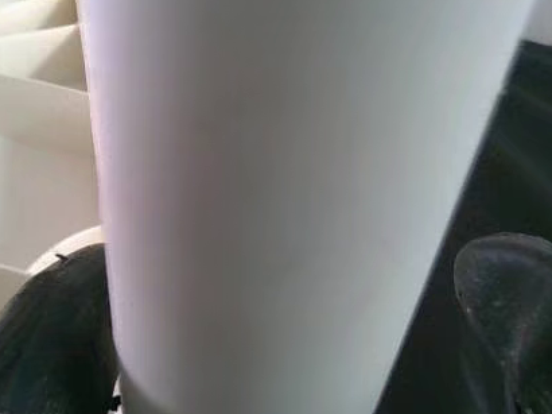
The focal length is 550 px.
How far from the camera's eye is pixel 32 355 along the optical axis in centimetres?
6.3

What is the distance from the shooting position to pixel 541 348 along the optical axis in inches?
2.92

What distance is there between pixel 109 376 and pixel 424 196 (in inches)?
1.92

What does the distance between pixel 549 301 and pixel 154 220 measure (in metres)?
0.06

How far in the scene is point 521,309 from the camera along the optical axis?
0.08 metres

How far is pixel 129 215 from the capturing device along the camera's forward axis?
0.180ft

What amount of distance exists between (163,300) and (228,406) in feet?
0.05

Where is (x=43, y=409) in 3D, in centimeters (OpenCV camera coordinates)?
(-2.7, 2.3, 6.1)

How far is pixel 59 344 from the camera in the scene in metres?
0.07

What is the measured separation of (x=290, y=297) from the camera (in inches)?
2.11

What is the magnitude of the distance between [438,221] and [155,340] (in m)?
0.03

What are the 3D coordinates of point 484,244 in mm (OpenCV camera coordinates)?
(34, 6, 90)

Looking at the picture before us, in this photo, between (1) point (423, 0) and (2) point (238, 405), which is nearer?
(1) point (423, 0)

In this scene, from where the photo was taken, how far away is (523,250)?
0.272 ft

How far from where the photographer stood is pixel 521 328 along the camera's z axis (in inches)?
3.11

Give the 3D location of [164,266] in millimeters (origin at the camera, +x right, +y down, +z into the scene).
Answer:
(-11, 6, 54)

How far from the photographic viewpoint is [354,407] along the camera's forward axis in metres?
0.06

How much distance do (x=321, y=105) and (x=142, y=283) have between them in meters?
0.03
